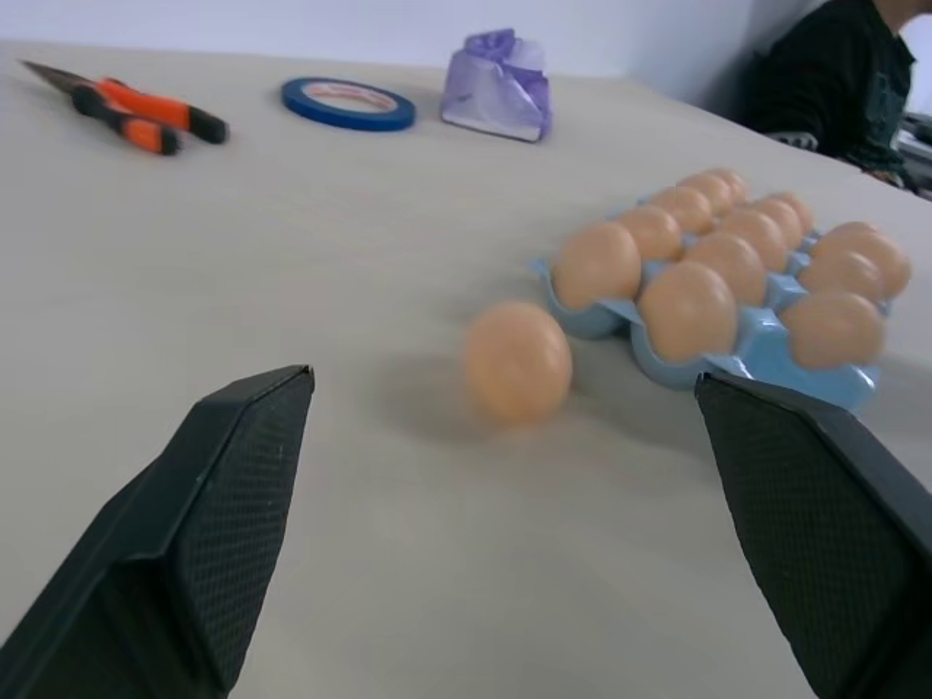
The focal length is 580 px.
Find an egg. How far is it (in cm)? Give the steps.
Pixel: (688, 306)
Edges: (644, 319), (734, 301)
Apparent span = √((734 - 644)² + (319 - 301)²) = 92 px
Actual span ≈ 3.5 cm
Depth = focal length · actual span / apparent span = 580 · 3.5 / 92 = 22.1 cm
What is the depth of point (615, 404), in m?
0.227
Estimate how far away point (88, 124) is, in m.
0.336
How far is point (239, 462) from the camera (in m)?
0.070
